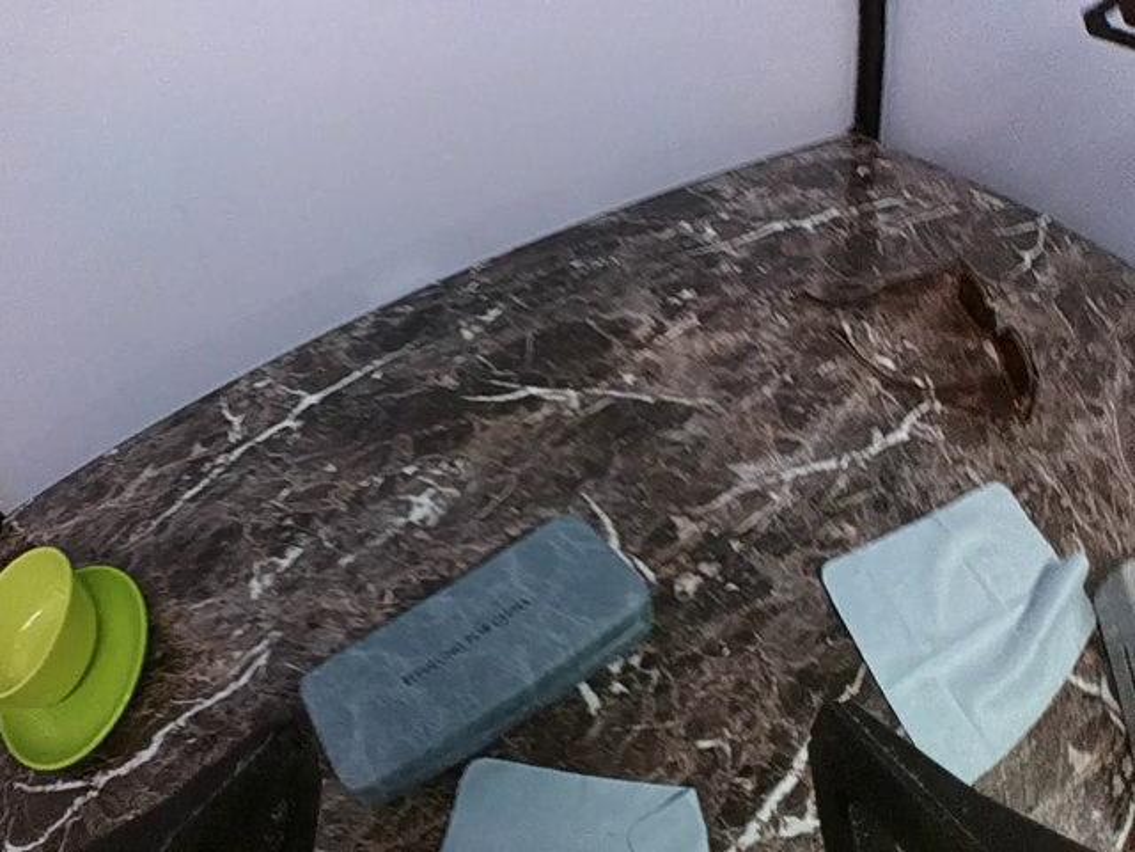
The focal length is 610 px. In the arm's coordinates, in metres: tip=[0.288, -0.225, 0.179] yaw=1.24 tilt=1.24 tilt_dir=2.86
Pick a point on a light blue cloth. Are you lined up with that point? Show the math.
Light blue cloth: pixel (963, 611)
Where the gripper would land if lowered straight down: below the image
Offset right in the image ≈ 0.181 m
Offset up in the image ≈ 0.088 m
Image right, in the arm's axes = (cos(yaw), sin(yaw)) = (cos(1.24), sin(1.24)) = (0.325, 0.946)
Image up, in the arm's axes = (-sin(yaw), cos(yaw)) = (-0.946, 0.325)
Move = offset right · image right + offset up · image up = 0.181 · (0.325, 0.946) + 0.088 · (-0.946, 0.325) = (-0.024, 0.200) m
Goal = tip + move = (0.288, -0.225) + (-0.024, 0.200) = (0.264, -0.025) m
Distance to move = √((-0.024)² + 0.200²) = 0.201 m
Lined up (within 0.02 m)? 0.201 ≥ 0.02, so no
